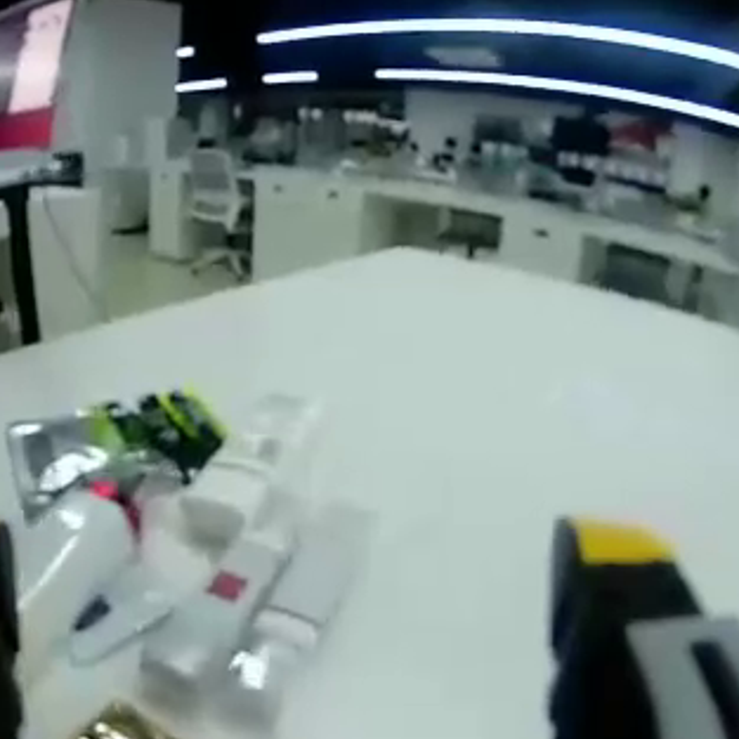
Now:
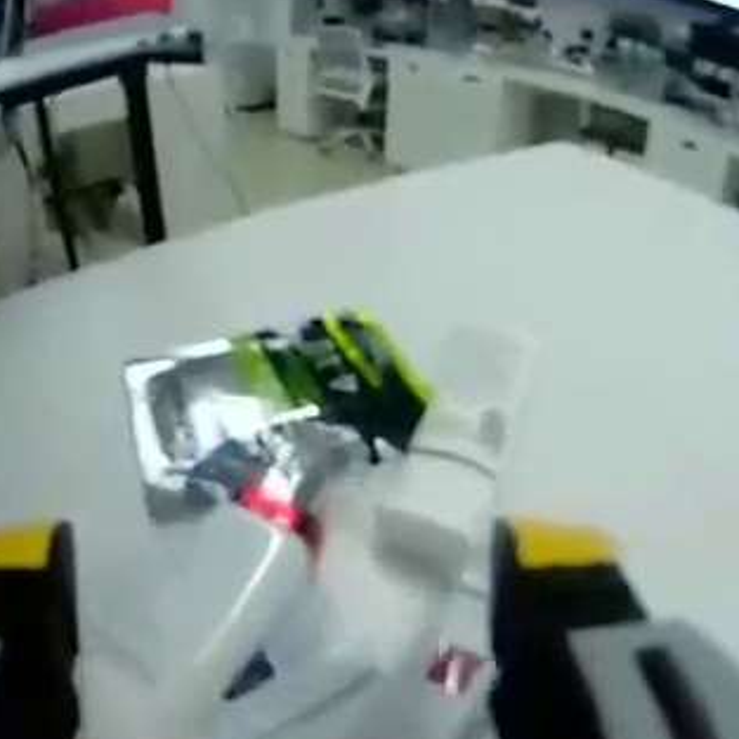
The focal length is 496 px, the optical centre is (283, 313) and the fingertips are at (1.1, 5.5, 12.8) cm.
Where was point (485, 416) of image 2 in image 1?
[263, 442]
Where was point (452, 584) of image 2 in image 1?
[229, 543]
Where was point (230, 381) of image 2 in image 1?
[85, 437]
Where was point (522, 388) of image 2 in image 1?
[307, 427]
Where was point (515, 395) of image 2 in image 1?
[298, 431]
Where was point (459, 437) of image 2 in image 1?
[243, 456]
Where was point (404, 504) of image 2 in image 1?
[197, 493]
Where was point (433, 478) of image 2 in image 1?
[222, 480]
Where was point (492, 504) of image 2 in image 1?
[267, 494]
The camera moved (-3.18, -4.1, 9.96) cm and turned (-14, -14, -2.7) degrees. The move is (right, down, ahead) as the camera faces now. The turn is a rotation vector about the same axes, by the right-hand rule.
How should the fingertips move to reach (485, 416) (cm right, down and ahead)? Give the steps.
Same point in image 1: (263, 442)
Lens distortion: too large to triangulate
Depth by eye: about 21.3 cm
Right of the camera: about 9.3 cm
Down from the camera: about 4.8 cm
Offset = (right, down, depth) - fingertips = (9.3, 4.8, 21.3) - (1.1, 5.5, 12.8) = (8.2, -0.7, 8.5) cm
Would the fingertips close on that exact spot? no
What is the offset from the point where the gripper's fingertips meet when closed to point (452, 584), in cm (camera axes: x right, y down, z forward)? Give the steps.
Same point in image 1: (229, 543)
Lens distortion: too large to triangulate
Depth by eye: about 15.1 cm
Right of the camera: about 6.0 cm
Down from the camera: about 9.7 cm
Offset = (right, down, depth) - fingertips = (6.0, 9.7, 15.1) - (1.1, 5.5, 12.8) = (4.9, 4.2, 2.3) cm
Would the fingertips close on that exact spot? no
